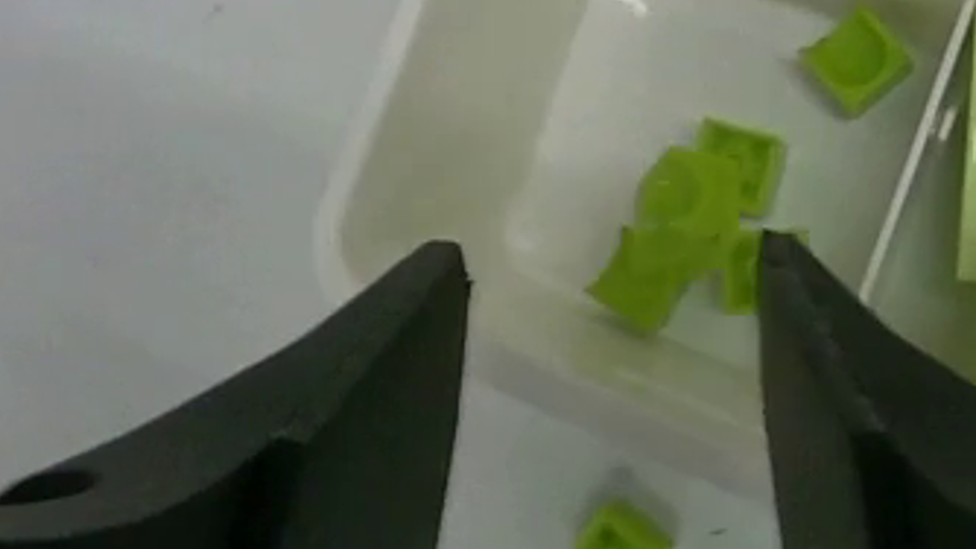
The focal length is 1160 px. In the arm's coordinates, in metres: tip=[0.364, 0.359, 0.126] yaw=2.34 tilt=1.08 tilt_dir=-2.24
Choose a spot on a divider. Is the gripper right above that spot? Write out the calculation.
Divider: pixel (913, 162)
Where the gripper would land: (735, 288)
Offset right in the picture ≈ 0.036 m
Offset up in the picture ≈ 0.019 m
Picture right, in the arm's axes = (cos(yaw), sin(yaw)) = (cos(2.34), sin(2.34)) = (-0.696, 0.718)
Picture up, in the arm's axes = (-sin(yaw), cos(yaw)) = (-0.718, -0.696)
Move = offset right × picture right + offset up × picture up = 0.036 × (-0.696, 0.718) + 0.019 × (-0.718, -0.696) = (-0.039, 0.013) m
Target = tip + move = (0.364, 0.359) + (-0.039, 0.013) = (0.325, 0.372) m
Distance to move = √((-0.039)² + 0.013²) = 0.041 m
Lined up (within 0.02 m)? 0.041 ≥ 0.02, so no
